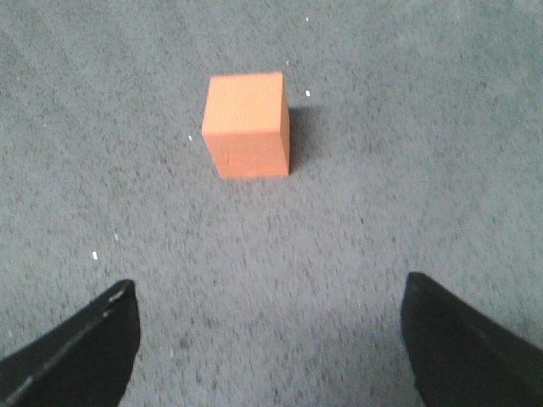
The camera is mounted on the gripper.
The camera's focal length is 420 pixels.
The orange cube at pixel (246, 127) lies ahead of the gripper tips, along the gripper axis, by 209 mm.
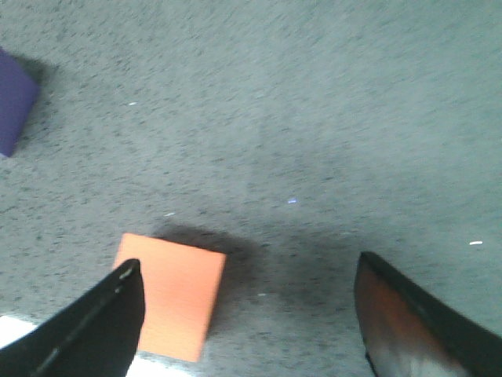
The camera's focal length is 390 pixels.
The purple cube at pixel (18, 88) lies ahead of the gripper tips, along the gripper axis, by 187 mm.
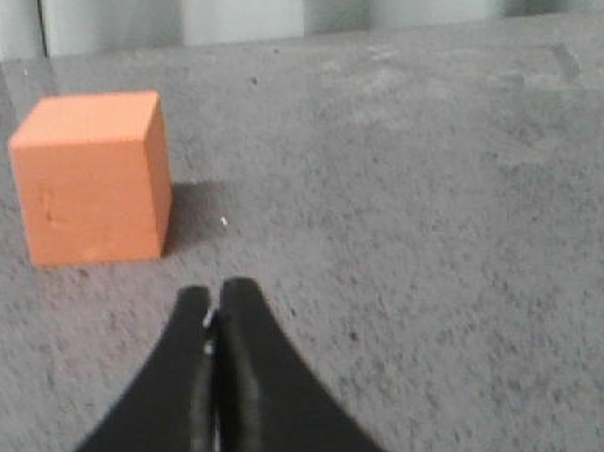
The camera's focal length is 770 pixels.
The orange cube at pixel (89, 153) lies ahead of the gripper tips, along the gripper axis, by 210 mm.
